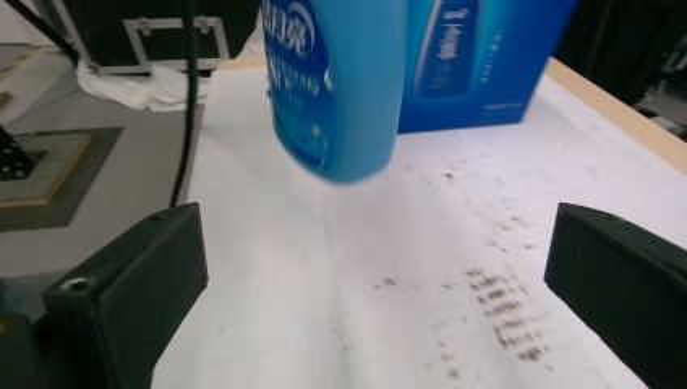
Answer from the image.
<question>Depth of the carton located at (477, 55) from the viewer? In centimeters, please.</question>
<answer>It's about 36.2 cm away.</answer>
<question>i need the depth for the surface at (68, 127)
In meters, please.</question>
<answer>About 1.595 m from the camera.</answer>
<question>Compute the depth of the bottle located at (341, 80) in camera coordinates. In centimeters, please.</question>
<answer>I'd estimate 13.1 cm.</answer>
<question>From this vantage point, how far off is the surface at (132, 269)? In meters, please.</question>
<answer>Close to 0.062 m.</answer>
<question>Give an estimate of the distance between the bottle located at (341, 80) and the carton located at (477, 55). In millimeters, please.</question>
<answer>approx 288 mm</answer>
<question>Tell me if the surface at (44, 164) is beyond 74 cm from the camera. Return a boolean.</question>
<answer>True</answer>
